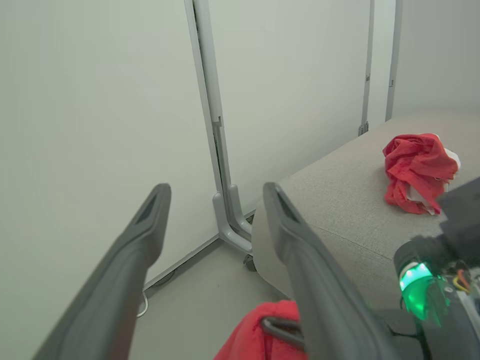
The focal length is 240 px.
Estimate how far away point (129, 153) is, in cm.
63.3
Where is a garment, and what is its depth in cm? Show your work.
Pixel: (420, 166)
Edge pixels: (420, 134), (423, 213)
Size in the image = √((423 − 420)² + (213 − 134)²) = 79 px
True size ≈ 14.2 cm
Depth = focal length × true size ÷ size in the image = 240 × 14.2 ÷ 79 = 43.1 cm
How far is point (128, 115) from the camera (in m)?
0.613
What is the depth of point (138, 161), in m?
0.657
